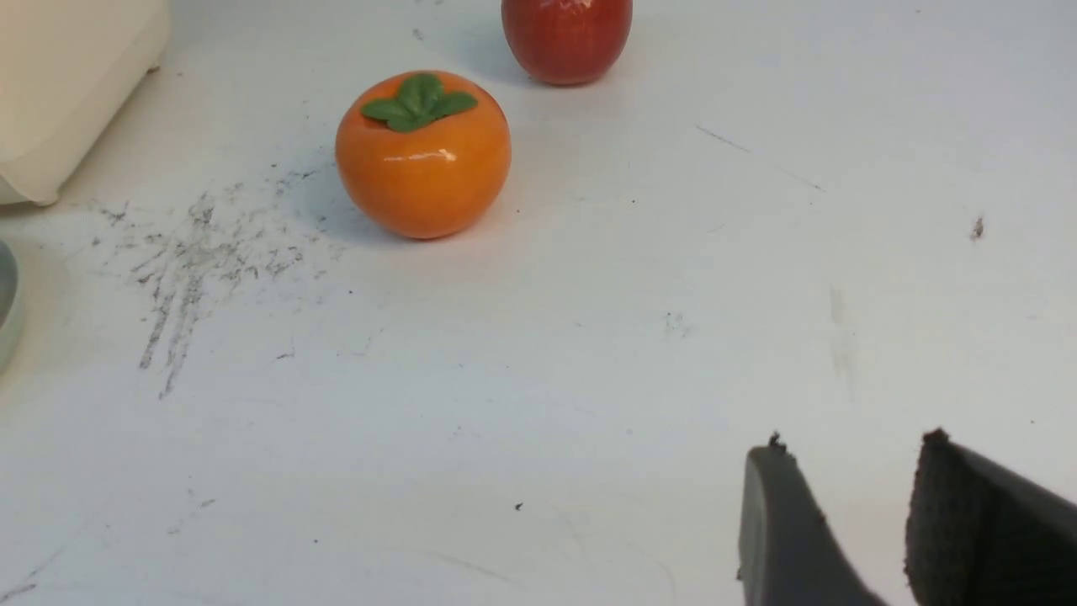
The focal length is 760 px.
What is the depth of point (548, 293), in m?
0.34
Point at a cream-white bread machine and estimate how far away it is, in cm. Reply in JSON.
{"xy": [59, 84], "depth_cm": 40.4}
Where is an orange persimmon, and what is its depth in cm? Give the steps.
Position in the image: (424, 156)
Edges: (364, 212), (486, 90)
Span in the image = √((486 − 364)² + (212 − 90)²) = 173 px
Real span ≈ 8.1 cm
Depth = focal length × real span ÷ span in the image = 760 × 8.1 ÷ 173 = 35.6 cm
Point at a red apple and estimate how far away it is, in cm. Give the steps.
Position in the image: (566, 39)
Edges: (508, 43), (625, 43)
Span in the image = 625 − 508 = 117 px
Real span ≈ 7.1 cm
Depth = focal length × real span ÷ span in the image = 760 × 7.1 ÷ 117 = 46.1 cm
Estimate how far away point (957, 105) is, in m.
0.43
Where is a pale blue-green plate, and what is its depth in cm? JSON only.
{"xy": [3, 303], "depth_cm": 35.0}
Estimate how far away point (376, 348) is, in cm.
32.2
